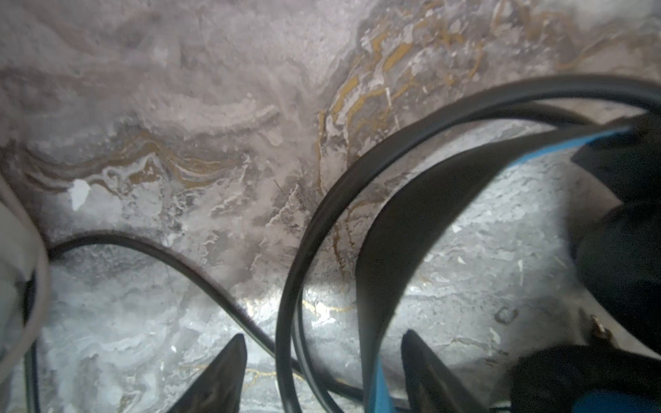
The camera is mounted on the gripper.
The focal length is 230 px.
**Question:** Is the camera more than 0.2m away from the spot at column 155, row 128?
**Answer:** No

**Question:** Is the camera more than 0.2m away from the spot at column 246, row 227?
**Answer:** No

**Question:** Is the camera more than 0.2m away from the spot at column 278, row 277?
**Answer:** No

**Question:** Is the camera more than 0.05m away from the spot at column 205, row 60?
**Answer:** Yes

